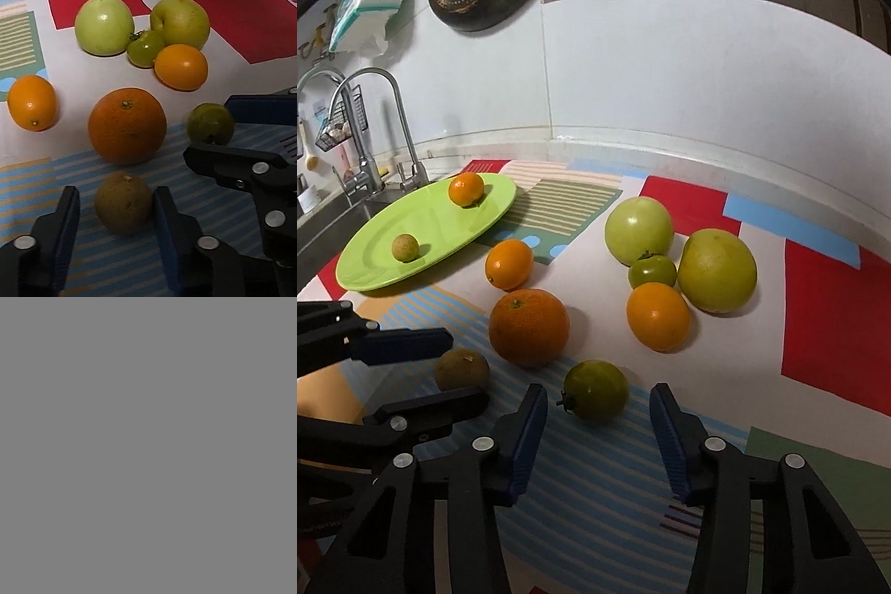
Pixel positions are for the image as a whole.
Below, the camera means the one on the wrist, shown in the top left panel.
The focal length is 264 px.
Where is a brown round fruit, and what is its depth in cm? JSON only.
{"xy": [124, 201], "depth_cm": 10.8}
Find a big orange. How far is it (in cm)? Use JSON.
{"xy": [126, 124], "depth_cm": 12.6}
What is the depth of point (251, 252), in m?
0.111
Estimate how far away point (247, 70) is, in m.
0.203
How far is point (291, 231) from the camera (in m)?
0.062
